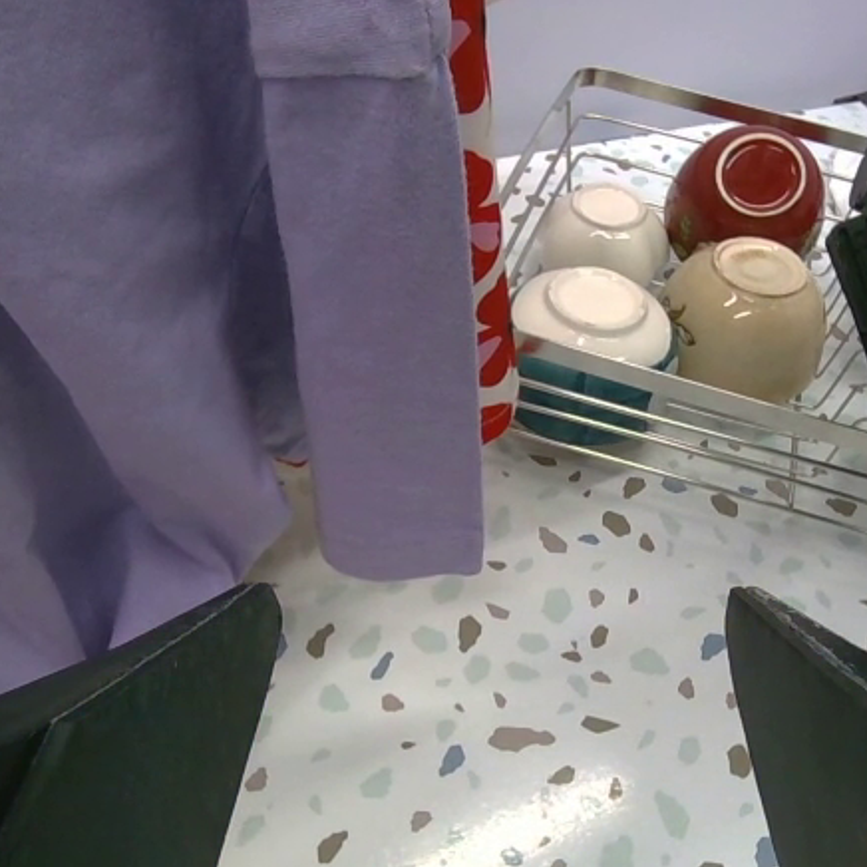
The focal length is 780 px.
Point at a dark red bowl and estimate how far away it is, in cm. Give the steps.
Position in the image: (754, 181)
Endpoints: (670, 192), (823, 190)
Size in the image = √((823 − 670)² + (192 − 190)²) = 153 px
True size ≈ 10.3 cm
Distance = focal length × true size ÷ size in the image = 780 × 10.3 ÷ 153 = 52.5 cm
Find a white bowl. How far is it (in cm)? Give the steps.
Position in the image: (599, 225)
Endpoints: (542, 221), (666, 241)
Size in the image = √((666 − 542)² + (241 − 221)²) = 126 px
True size ≈ 8.9 cm
Distance = focal length × true size ÷ size in the image = 780 × 8.9 ÷ 126 = 55.1 cm
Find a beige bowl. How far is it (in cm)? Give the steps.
Position in the image: (744, 301)
Endpoints: (664, 291), (825, 338)
Size in the image = √((825 − 664)² + (338 − 291)²) = 168 px
True size ≈ 10.3 cm
Distance = focal length × true size ÷ size in the image = 780 × 10.3 ÷ 168 = 47.8 cm
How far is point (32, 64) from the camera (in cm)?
15.9
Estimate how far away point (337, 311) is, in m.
0.20
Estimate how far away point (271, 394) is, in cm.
26.2
